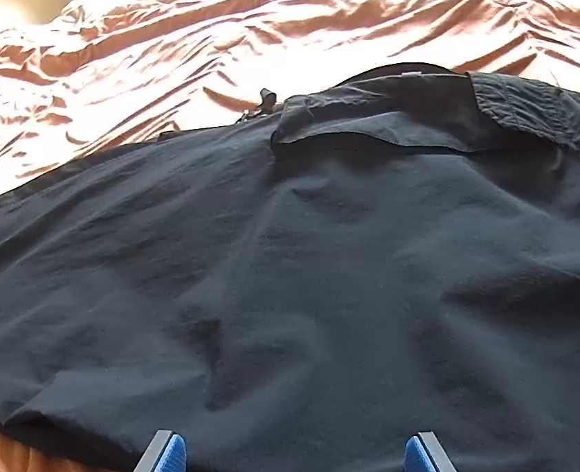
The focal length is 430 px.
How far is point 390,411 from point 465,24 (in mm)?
446

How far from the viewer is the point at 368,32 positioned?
0.457 metres

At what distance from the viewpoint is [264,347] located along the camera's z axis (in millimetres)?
173

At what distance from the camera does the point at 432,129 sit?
24.7 cm

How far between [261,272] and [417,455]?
123 millimetres

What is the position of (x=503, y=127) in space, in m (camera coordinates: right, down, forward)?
(0.122, -0.069, 0.230)

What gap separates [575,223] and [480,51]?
26.0 centimetres

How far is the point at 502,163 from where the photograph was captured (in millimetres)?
222

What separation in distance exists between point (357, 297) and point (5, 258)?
0.900 ft

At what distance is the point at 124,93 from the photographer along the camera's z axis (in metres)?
0.542

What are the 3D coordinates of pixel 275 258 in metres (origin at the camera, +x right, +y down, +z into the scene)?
(-0.007, 0.011, 0.207)

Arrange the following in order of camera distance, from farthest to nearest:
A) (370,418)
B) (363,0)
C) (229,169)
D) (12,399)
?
(363,0), (229,169), (12,399), (370,418)

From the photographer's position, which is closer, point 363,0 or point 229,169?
point 229,169

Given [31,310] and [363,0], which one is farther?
[363,0]

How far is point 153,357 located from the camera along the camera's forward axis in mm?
187

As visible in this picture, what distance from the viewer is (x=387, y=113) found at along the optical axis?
0.262 metres

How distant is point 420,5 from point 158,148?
365 mm

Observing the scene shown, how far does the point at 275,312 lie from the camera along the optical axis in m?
0.185

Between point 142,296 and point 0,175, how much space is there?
41.9 cm

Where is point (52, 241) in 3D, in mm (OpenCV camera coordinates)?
(-169, -4, 283)

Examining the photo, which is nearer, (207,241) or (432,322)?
(432,322)

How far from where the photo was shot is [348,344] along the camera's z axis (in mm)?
166

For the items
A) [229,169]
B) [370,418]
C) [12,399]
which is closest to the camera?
[370,418]
